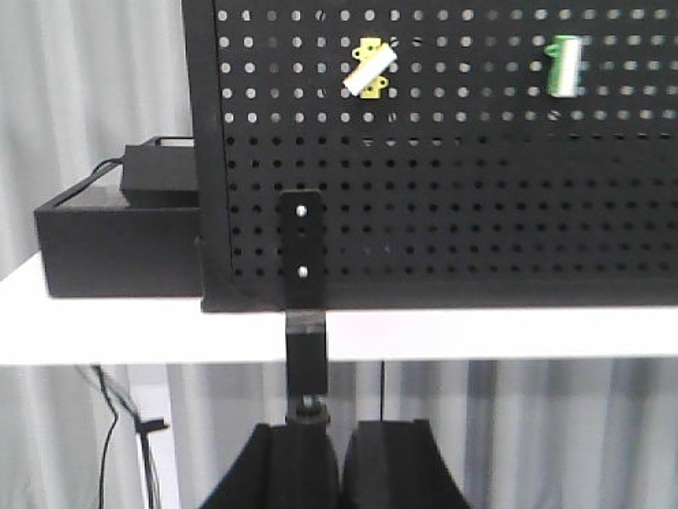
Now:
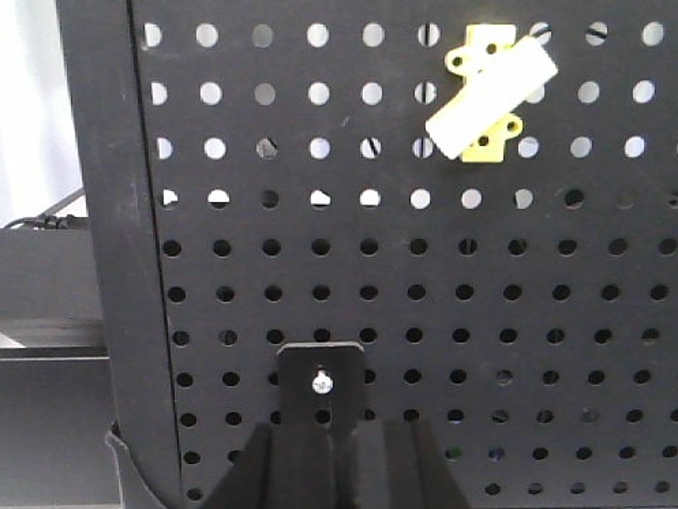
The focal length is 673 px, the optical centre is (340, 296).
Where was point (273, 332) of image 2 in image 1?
[277, 184]
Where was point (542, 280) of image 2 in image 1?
[403, 157]
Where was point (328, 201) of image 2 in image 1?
[303, 118]
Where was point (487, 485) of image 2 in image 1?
[384, 268]
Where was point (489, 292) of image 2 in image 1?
[379, 163]
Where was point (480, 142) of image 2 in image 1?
[368, 89]
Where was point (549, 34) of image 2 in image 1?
[397, 42]
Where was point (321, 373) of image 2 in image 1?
[300, 205]
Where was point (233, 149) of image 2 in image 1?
[259, 93]
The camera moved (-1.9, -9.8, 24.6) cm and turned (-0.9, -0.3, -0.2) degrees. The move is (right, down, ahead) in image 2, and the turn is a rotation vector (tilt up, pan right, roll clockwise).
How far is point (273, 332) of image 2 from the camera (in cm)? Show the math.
Same point in image 1: (277, 184)
Lens distortion: small
Without the rotation = (277, 184) rotated by (0.9, 0.3, 0.2) degrees = (281, 173)
Disparity in y = 173 - 332 = -159 px
Pixels from centre = 173 - 296 = -123 px
Depth = (focal length * move down - pixels from centre * move ahead) / disparity = (673 * (-9.8) - (-123) * 24.6) / (-159) = (-6595.4 - (-3025.8)) / (-159) = -3569.6 / (-159) = 22.5 cm
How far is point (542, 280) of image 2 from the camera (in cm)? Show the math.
Same point in image 1: (403, 157)
Lens distortion: small
Without the rotation = (403, 157) rotated by (0.9, 0.3, 0.2) degrees = (407, 146)
Disparity in x = 407 - 542 = -135 px
Pixels from centre = 407 - 340 = 67 px
Depth = (focal length * move right - pixels from centre * move ahead) / disparity = (673 * (-1.9) - 67 * 24.6) / (-135) = (-1278.7 - 1648.2) / (-135) = -2926.9 / (-135) = 21.7 cm
